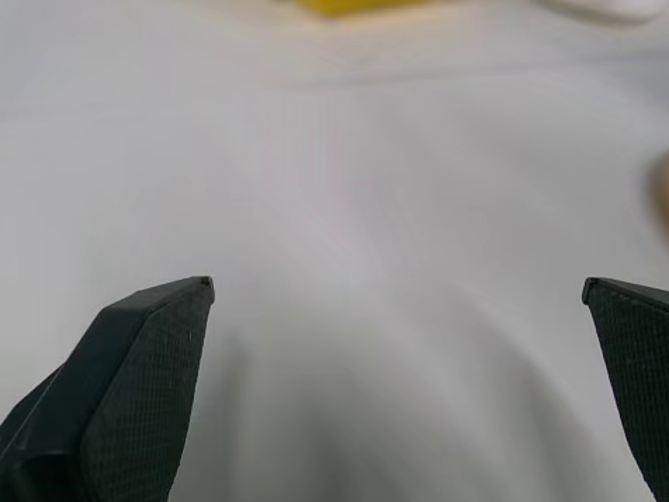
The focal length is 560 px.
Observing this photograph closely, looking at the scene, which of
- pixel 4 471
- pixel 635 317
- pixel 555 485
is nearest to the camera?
pixel 4 471

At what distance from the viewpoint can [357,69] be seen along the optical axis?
28.2cm

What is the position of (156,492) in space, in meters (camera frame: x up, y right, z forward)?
(-0.032, -0.024, 0.074)

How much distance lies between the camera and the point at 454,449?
5.24 inches

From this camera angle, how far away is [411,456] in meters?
0.131

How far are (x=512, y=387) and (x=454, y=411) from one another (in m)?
0.018

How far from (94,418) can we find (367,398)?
9.0 centimetres

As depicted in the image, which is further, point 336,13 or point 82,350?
point 336,13

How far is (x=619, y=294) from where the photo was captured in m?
0.090

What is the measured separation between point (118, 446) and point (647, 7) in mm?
417

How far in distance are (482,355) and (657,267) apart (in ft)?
0.271

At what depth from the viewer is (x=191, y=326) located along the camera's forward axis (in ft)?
0.306

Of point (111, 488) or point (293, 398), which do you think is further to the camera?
point (293, 398)

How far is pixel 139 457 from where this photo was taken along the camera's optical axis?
70 mm

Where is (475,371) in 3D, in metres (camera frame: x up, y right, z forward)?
(-0.033, 0.038, 0.149)

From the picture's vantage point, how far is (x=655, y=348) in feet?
0.257

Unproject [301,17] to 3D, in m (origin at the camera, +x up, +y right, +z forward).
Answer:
(0.138, -0.019, 0.330)

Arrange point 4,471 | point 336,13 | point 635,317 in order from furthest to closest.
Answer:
point 336,13, point 635,317, point 4,471

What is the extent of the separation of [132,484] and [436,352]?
0.100 metres

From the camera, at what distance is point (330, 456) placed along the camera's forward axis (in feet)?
0.426

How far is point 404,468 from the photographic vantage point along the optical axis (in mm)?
129

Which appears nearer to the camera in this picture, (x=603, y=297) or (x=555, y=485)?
(x=603, y=297)
